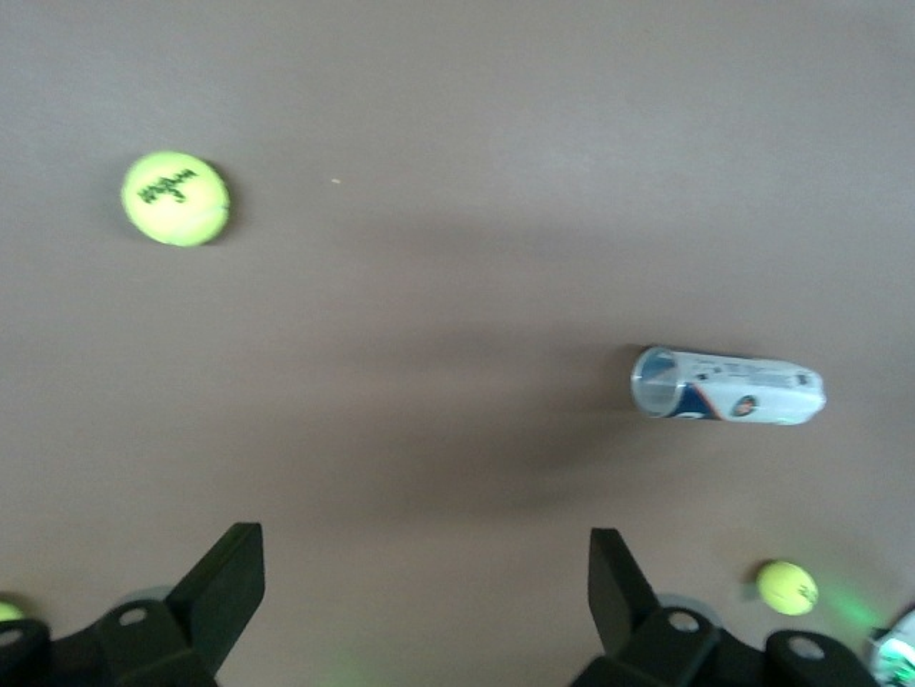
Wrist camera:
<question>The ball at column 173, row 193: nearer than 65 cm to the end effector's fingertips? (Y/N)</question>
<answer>Y</answer>
